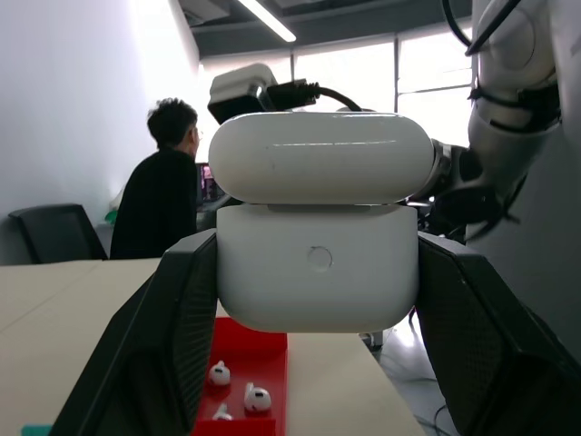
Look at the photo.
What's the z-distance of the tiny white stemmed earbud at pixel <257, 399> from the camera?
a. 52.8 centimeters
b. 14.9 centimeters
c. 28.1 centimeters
c. 28.1 centimeters
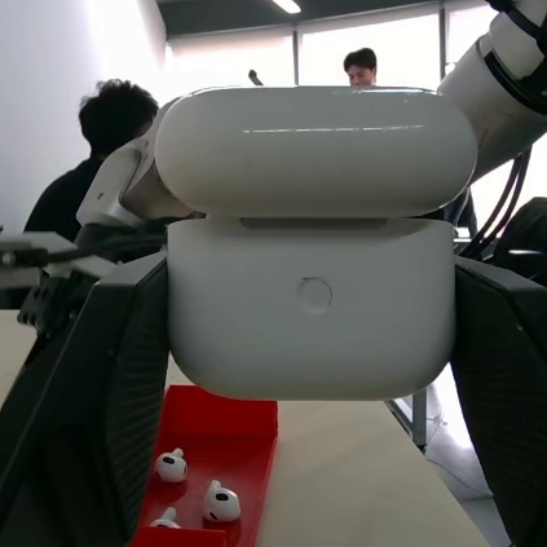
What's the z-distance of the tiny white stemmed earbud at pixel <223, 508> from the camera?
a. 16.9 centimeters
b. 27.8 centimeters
b. 27.8 centimeters
